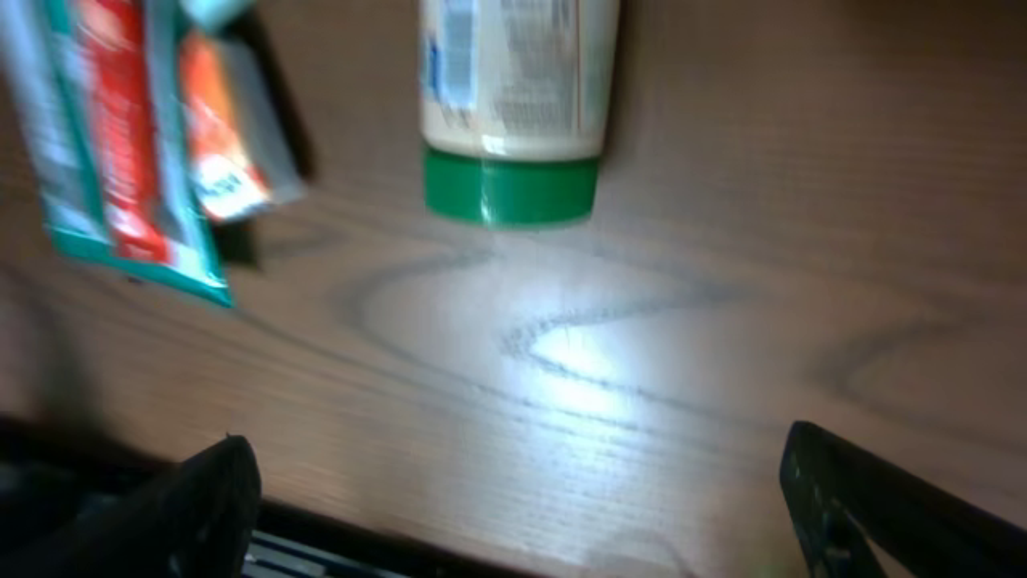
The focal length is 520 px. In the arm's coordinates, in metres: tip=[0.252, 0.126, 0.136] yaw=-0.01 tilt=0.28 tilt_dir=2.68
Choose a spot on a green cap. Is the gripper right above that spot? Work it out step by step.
Green cap: at (487, 191)
Spot straight below the gripper: (597, 264)
Error right in the image ≈ -0.033 m
Error up in the image ≈ 0.039 m
Image right, in the arm's axes = (cos(yaw), sin(yaw)) = (cos(-0.01), sin(-0.01)) = (1.000, -0.010)
Image up, in the arm's axes = (-sin(yaw), cos(yaw)) = (0.010, 1.000)
Move = error right · image right + error up · image up = -0.033 · (1.000, -0.010) + 0.039 · (0.010, 1.000) = (-0.033, 0.039) m
Target = tip + move = (0.252, 0.126) + (-0.033, 0.039) = (0.219, 0.165) m
Length of the move = √((-0.033)² + 0.039²) = 0.051 m
Lined up (within 0.02 m)? 0.051 ≥ 0.02, so no
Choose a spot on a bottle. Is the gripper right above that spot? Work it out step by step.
Bottle: at (519, 53)
Spot straight below the gripper: (597, 264)
Error right in the image ≈ -0.021 m
Error up in the image ≈ 0.082 m
Image right, in the arm's axes = (cos(yaw), sin(yaw)) = (cos(-0.01), sin(-0.01)) = (1.000, -0.010)
Image up, in the arm's axes = (-sin(yaw), cos(yaw)) = (0.010, 1.000)
Move = error right · image right + error up · image up = -0.021 · (1.000, -0.010) + 0.082 · (0.010, 1.000) = (-0.020, 0.082) m
Target = tip + move = (0.252, 0.126) + (-0.020, 0.082) = (0.232, 0.208) m
Length of the move = √((-0.020)² + 0.082²) = 0.084 m
Lined up (within 0.02 m)? 0.084 ≥ 0.02, so no
